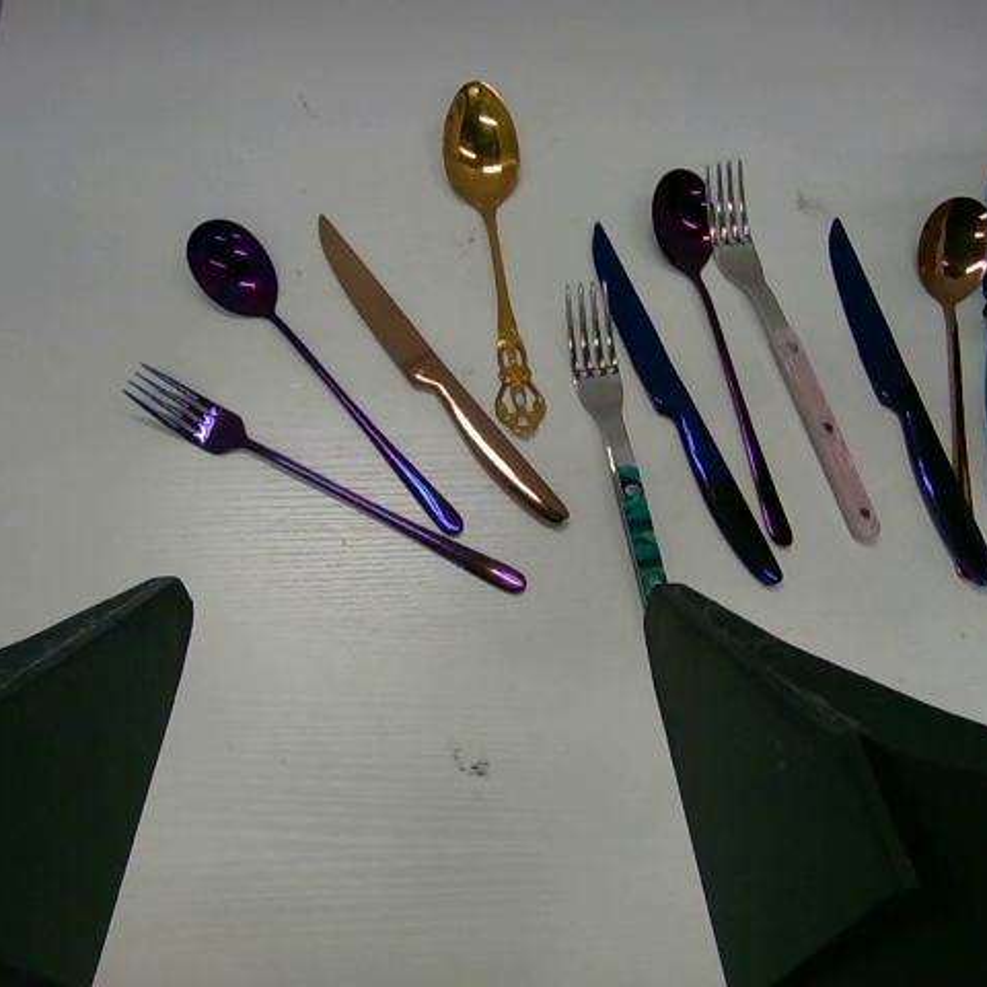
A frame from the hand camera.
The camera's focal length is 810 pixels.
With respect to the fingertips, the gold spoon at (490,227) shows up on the right side of the frame.
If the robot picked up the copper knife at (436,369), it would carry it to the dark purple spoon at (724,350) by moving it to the right in the frame.
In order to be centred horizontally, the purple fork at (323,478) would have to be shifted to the right.
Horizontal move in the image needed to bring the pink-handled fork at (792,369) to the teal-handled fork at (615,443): left.
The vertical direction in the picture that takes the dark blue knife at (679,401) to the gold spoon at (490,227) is up.
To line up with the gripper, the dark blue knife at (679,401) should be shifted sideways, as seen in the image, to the left.
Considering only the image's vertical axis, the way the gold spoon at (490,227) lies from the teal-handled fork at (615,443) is up.
